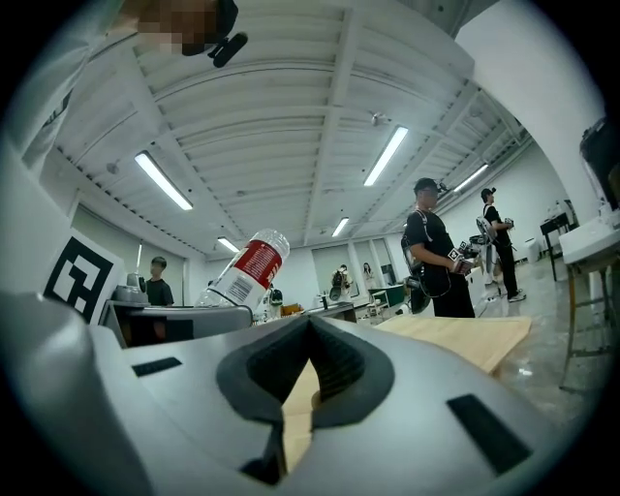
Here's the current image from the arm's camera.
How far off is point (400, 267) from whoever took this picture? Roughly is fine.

Roughly 15ft

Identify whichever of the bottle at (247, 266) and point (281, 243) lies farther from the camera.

Point (281, 243)

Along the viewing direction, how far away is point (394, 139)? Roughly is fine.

Roughly 5ft

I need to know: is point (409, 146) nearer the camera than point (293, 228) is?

Yep

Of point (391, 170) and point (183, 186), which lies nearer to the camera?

Point (183, 186)

